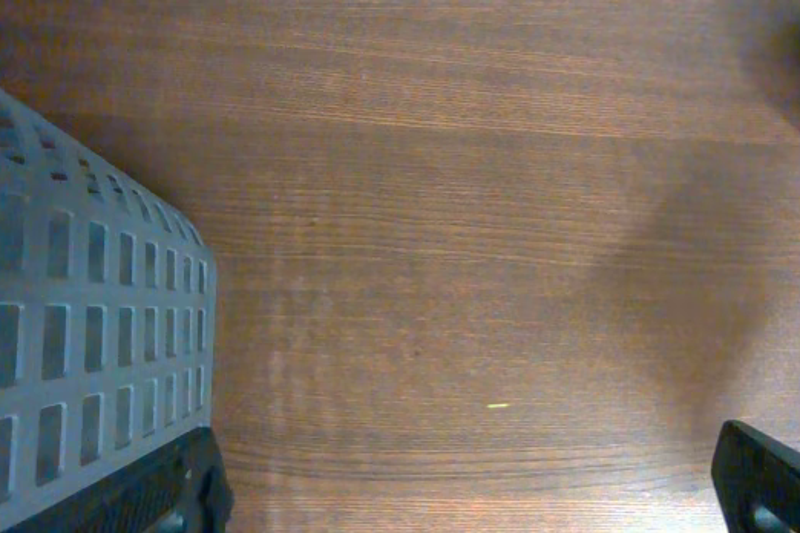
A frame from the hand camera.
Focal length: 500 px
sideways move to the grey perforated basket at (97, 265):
Left 154 millimeters
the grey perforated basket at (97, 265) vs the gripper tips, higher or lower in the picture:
Higher
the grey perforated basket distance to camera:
202 millimeters
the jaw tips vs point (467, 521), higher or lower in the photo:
Higher
